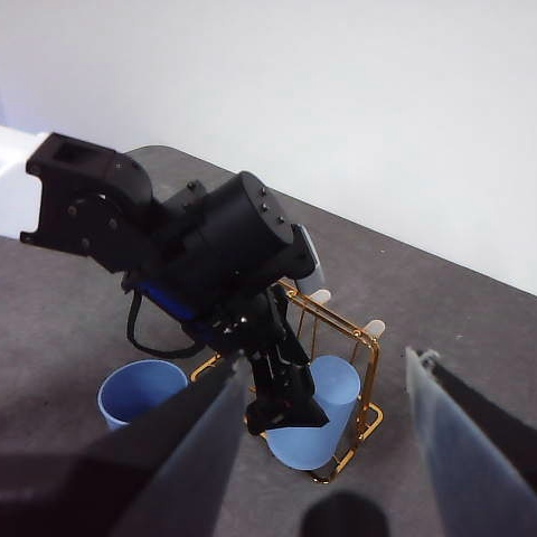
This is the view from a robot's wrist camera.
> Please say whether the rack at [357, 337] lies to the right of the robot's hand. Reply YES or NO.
YES.
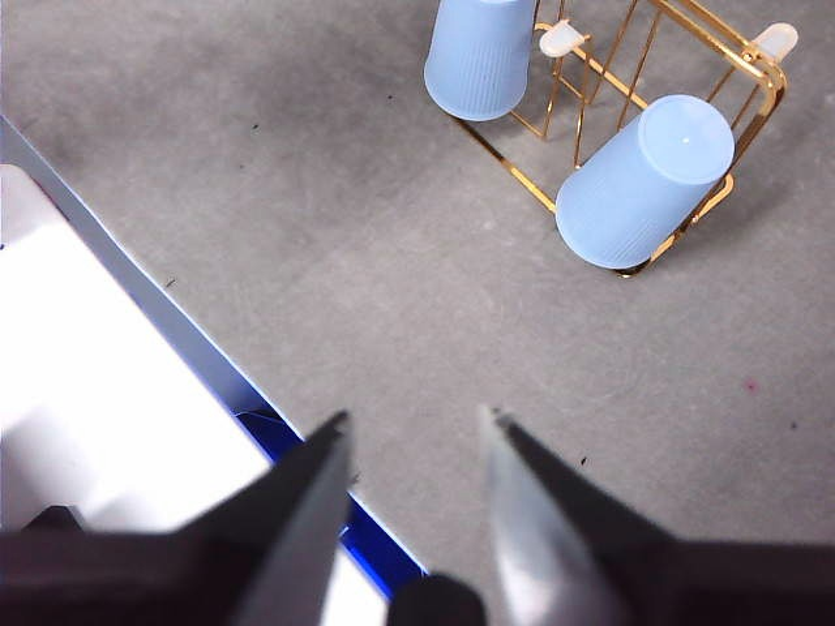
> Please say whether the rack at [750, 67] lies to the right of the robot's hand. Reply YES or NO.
YES.
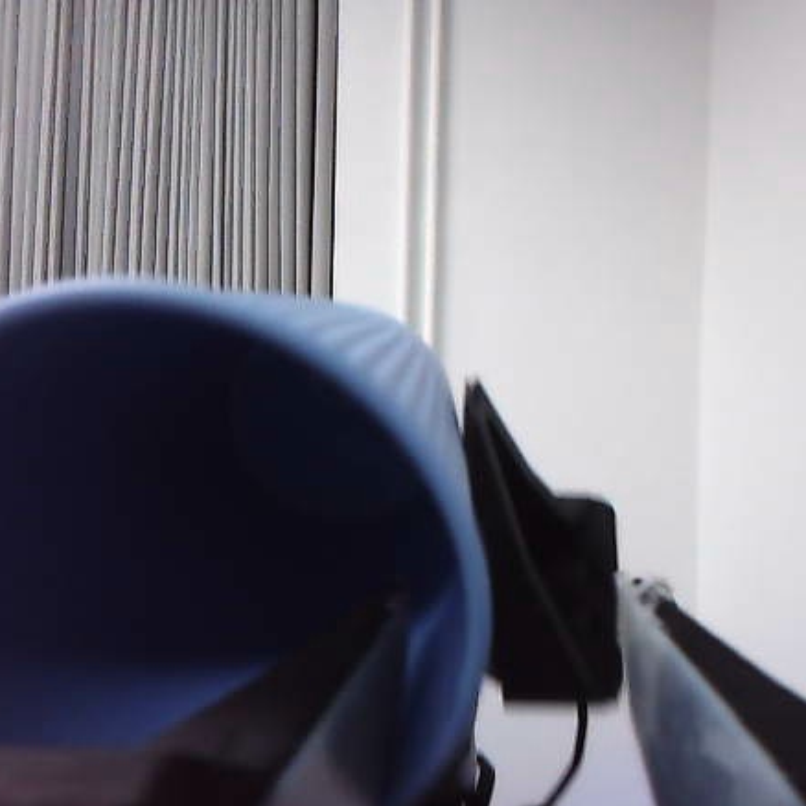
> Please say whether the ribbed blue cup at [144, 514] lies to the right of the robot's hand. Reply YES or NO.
NO.
